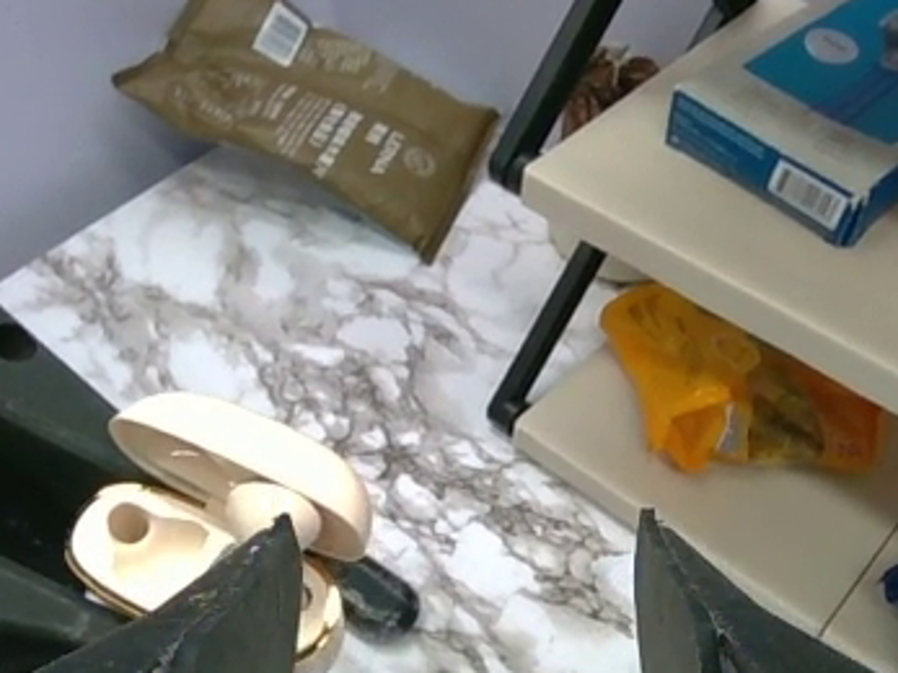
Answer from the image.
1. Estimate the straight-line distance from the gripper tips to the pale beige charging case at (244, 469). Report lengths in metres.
My estimate: 0.052 m.
